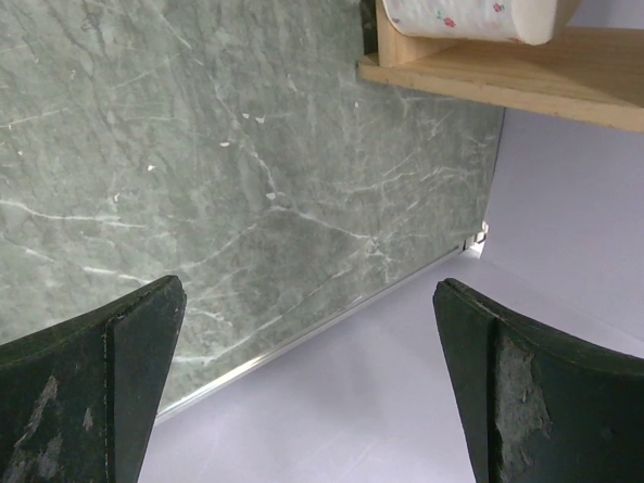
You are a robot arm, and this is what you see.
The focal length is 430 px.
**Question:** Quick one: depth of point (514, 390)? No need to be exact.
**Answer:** Its depth is about 92 millimetres.

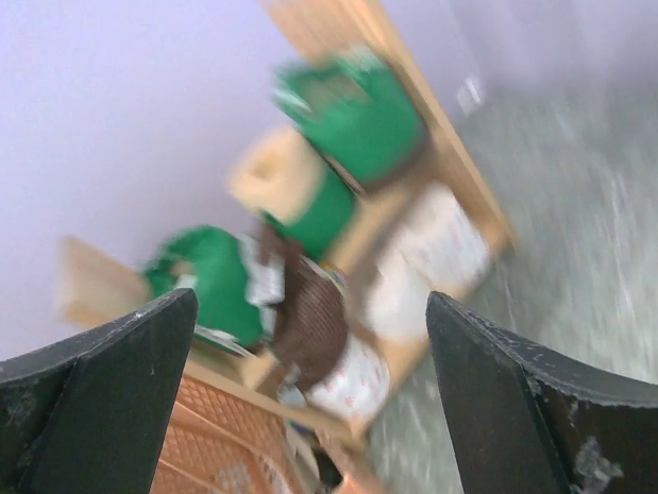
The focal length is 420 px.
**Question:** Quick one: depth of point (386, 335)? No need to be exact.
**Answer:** Its depth is about 611 millimetres.

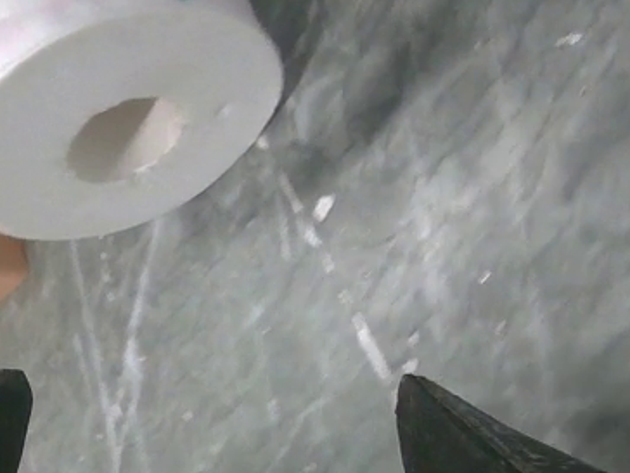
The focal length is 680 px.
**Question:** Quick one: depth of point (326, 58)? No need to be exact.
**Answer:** Its depth is about 232 millimetres.

